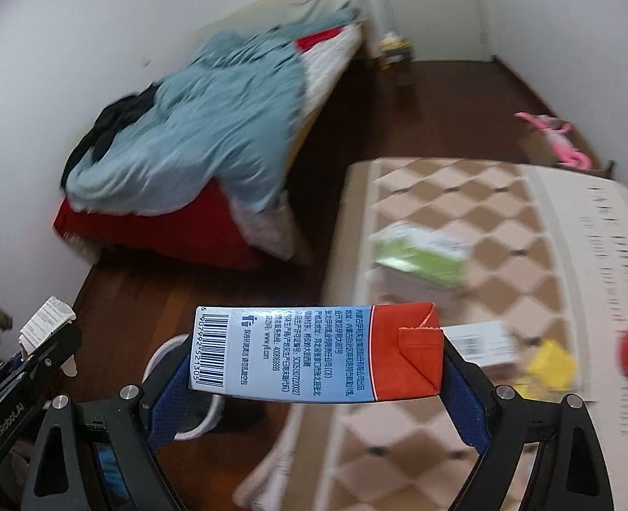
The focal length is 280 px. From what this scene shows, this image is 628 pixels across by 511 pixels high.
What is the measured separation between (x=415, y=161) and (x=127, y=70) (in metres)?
2.25

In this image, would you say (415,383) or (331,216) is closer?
(415,383)

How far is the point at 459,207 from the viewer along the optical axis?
1.183 feet

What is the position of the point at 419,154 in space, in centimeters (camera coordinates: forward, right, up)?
(110.8, 46.4, 44.3)

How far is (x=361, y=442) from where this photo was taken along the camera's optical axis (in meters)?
0.23

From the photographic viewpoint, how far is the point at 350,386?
0.266 feet

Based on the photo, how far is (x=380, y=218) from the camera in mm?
394

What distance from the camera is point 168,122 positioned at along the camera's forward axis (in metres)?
0.71

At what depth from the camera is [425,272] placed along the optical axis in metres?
0.24

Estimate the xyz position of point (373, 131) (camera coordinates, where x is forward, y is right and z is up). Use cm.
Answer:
(131.5, 30.5, 63.7)

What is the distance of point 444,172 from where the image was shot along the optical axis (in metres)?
0.41

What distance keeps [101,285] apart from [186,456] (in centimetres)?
121.1

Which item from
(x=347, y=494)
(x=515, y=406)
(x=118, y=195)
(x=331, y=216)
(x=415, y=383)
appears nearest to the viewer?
(x=515, y=406)

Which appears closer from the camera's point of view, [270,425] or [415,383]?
[415,383]

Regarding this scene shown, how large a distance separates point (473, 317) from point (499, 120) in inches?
56.22

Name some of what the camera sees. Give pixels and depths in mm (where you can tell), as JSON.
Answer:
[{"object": "yellow scrap", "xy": [548, 365]}, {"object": "green box", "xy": [422, 253], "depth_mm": 256}, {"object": "checkered rug", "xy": [476, 203], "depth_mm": 355}]

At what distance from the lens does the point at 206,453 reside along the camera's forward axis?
25.11 inches

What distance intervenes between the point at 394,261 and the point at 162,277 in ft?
3.90
